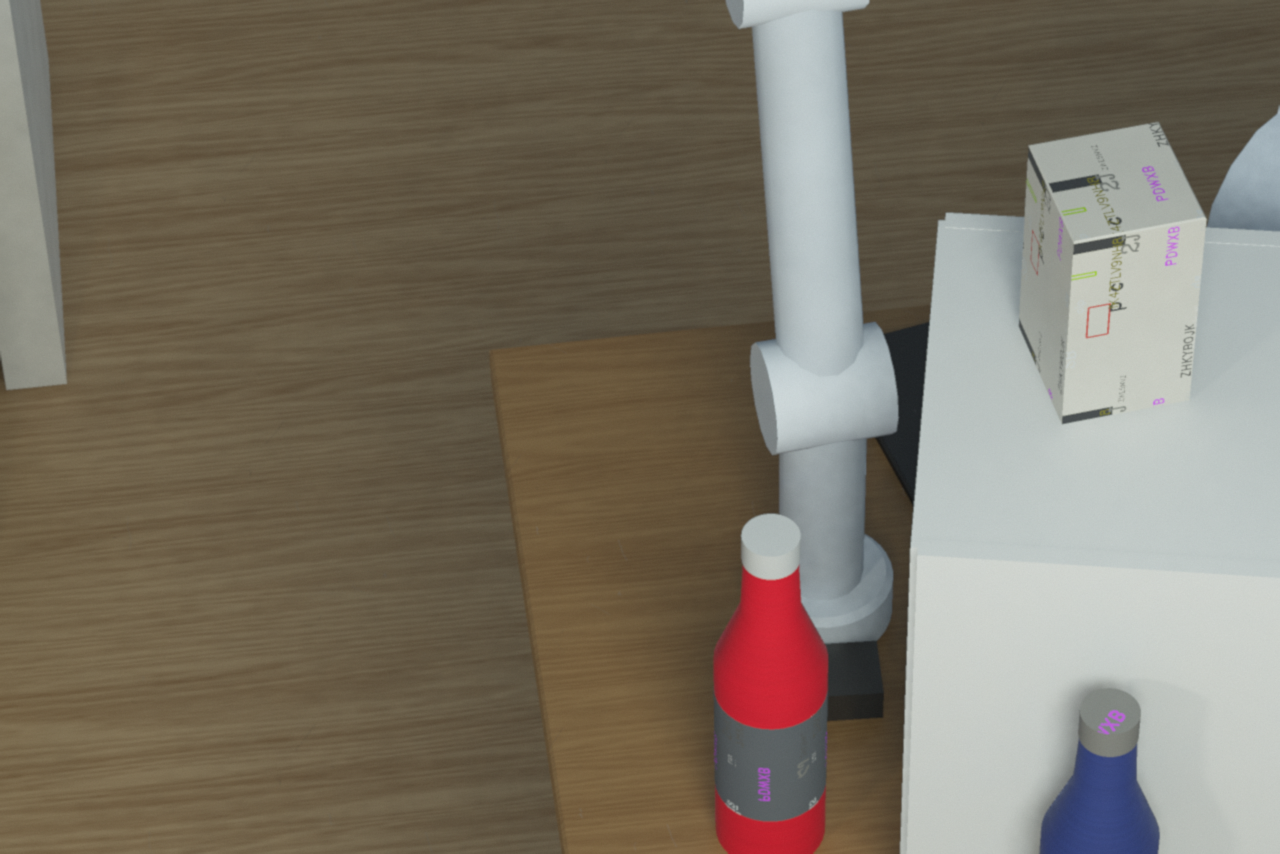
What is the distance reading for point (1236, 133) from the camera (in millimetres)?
3889

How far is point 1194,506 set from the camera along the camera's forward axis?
7.387ft

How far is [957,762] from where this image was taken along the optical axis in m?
2.338

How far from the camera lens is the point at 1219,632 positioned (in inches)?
88.51

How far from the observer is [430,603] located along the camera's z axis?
11.569 feet

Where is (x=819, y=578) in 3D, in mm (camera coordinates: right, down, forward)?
(100, 84, 2558)

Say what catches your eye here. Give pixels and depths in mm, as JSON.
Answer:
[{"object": "box", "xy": [1110, 272], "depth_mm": 2224}]

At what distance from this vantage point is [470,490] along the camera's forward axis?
3.610 metres

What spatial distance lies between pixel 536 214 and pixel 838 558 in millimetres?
1325

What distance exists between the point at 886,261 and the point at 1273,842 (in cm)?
147.7

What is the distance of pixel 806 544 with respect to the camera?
8.337 ft

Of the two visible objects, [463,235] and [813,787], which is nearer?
[813,787]

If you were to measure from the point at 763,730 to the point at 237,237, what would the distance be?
1.511 m

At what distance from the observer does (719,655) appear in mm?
2395

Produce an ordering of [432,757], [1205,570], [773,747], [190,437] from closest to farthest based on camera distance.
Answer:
[1205,570], [773,747], [432,757], [190,437]

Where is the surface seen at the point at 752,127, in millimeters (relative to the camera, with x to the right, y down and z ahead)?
(96, -255, 3906)

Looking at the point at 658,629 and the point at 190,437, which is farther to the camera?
the point at 190,437

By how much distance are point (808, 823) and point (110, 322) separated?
1421 mm
